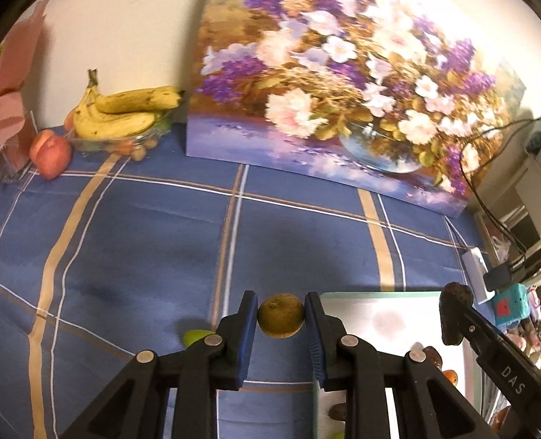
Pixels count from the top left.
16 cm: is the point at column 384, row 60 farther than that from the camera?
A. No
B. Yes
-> B.
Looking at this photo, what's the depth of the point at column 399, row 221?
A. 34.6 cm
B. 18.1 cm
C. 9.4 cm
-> A.
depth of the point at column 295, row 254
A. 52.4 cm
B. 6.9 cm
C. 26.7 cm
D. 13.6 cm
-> C.
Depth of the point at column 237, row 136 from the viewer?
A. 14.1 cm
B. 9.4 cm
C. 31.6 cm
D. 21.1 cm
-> C.
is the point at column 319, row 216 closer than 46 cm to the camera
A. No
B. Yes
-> B.
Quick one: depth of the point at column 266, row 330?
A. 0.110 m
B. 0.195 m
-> A.
